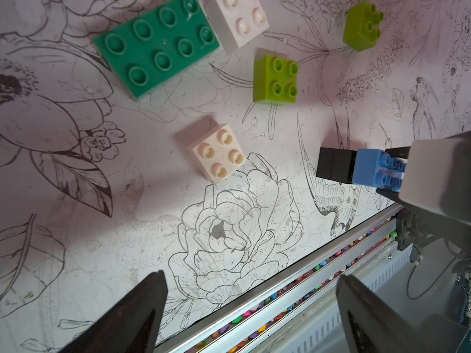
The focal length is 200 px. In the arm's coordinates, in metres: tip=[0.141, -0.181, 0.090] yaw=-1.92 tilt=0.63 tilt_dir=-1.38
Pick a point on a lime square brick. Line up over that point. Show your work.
Lime square brick: pixel (275, 78)
Where the gripper would land: (201, 224)
Offset right in the picture ≈ 0.057 m
Offset up in the picture ≈ 0.110 m
Picture right, in the arm's axes = (cos(yaw), sin(yaw)) = (cos(-1.92), sin(-1.92)) = (-0.342, -0.940)
Picture up, in the arm's axes = (-sin(yaw), cos(yaw)) = (0.940, -0.342)
Move = offset right * picture right + offset up * picture up = 0.057 * (-0.342, -0.940) + 0.110 * (0.940, -0.342) = (0.084, -0.091) m
Target = tip + move = (0.141, -0.181) + (0.084, -0.091) = (0.225, -0.272) m
Distance to move = sqrt(0.084^2 + (-0.091)^2) = 0.124 m
Lined up already (within 0.02 m)? 0.124 >= 0.02, so no
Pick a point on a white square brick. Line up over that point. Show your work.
White square brick: pixel (236, 21)
Where the gripper would land: (201, 224)
Offset right in the picture ≈ 0.023 m
Offset up in the picture ≈ 0.138 m
Picture right, in the arm's axes = (cos(yaw), sin(yaw)) = (cos(-1.92), sin(-1.92)) = (-0.342, -0.940)
Picture up, in the arm's axes = (-sin(yaw), cos(yaw)) = (0.940, -0.342)
Move = offset right * picture right + offset up * picture up = 0.023 * (-0.342, -0.940) + 0.138 * (0.940, -0.342) = (0.122, -0.069) m
Target = tip + move = (0.141, -0.181) + (0.122, -0.069) = (0.263, -0.250) m
Distance to move = sqrt(0.122^2 + (-0.069)^2) = 0.140 m
Lined up already (within 0.02 m)? 0.140 >= 0.02, so no
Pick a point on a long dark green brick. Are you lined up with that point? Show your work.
Long dark green brick: pixel (157, 45)
Where the gripper would land: (201, 224)
Offset right in the picture ≈ -0.027 m
Offset up in the picture ≈ 0.115 m
Picture right, in the arm's axes = (cos(yaw), sin(yaw)) = (cos(-1.92), sin(-1.92)) = (-0.342, -0.940)
Picture up, in the arm's axes = (-sin(yaw), cos(yaw)) = (0.940, -0.342)
Move = offset right * picture right + offset up * picture up = -0.027 * (-0.342, -0.940) + 0.115 * (0.940, -0.342) = (0.117, -0.014) m
Target = tip + move = (0.141, -0.181) + (0.117, -0.014) = (0.258, -0.195) m
Distance to move = sqrt(0.117^2 + (-0.014)^2) = 0.118 m
Lined up (within 0.02 m)? 0.118 >= 0.02, so no
